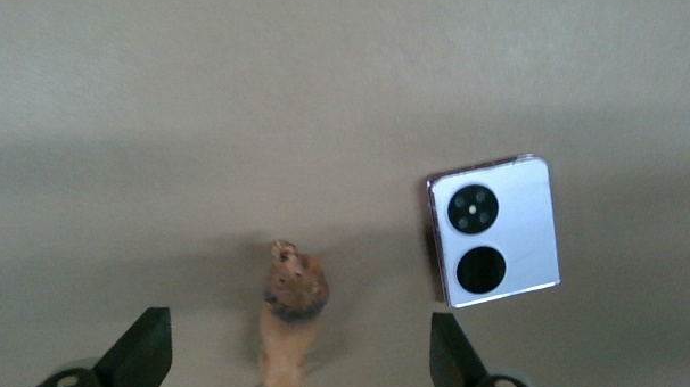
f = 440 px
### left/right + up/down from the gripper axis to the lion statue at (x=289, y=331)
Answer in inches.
Aligning the claw with the lion statue at (x=289, y=331) in the gripper frame takes 0.4 in to the left and 1.0 in down.

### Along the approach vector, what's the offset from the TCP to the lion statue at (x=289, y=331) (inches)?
Projected onto the approach axis, the distance from the fingertips to the lion statue at (x=289, y=331) comes to 2.3 in.

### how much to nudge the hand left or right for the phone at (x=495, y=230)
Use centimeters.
For the fingers to line up with the phone at (x=495, y=230), the hand should shift 11.1 cm to the right.

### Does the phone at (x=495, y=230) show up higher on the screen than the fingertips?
Yes.

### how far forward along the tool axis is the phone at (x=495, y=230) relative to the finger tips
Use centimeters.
The remaining forward travel before the fingers are even with the phone at (x=495, y=230) is 10.4 cm.

